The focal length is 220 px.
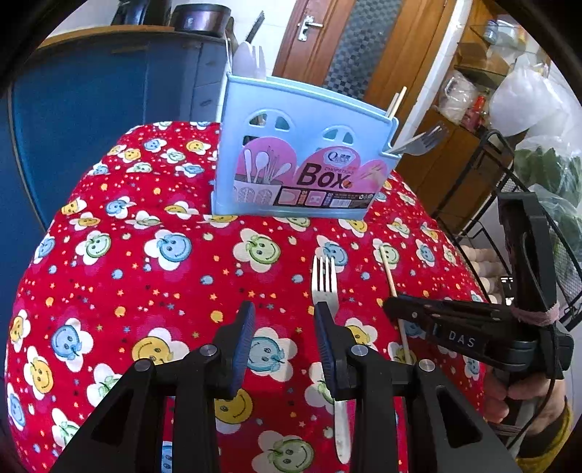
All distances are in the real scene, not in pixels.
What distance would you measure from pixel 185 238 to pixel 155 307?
0.061 m

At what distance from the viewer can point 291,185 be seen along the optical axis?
0.201 m

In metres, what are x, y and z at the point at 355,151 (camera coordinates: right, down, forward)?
(0.059, -0.085, 0.176)

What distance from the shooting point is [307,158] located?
7.03 inches

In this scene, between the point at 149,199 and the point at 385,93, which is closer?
the point at 149,199

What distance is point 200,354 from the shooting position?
0.077m

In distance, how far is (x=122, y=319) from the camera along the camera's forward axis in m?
0.122

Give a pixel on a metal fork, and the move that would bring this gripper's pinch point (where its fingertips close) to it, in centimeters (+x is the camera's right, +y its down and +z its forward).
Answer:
[325, 283], offset (3.4, -0.5, 6.2)

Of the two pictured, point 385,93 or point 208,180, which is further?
point 385,93

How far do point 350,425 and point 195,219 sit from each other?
0.217 metres

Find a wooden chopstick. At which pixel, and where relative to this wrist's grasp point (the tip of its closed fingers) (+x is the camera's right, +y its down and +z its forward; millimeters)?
(389, 273), offset (109, -10, 91)

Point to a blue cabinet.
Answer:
(91, 91)

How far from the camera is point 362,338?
16.5 cm

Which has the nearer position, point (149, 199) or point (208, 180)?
point (149, 199)

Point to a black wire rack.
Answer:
(490,140)

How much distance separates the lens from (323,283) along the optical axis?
0.192 m

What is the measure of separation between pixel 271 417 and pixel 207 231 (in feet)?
0.495

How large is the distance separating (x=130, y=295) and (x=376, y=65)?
1481 millimetres

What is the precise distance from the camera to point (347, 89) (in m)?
1.046

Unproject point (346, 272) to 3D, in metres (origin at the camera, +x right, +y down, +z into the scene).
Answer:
(0.057, 0.022, 0.210)

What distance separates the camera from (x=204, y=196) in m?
0.241

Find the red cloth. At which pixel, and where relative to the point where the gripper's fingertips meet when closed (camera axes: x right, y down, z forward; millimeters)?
(145, 262), offset (-110, -25, 21)

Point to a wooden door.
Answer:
(363, 43)
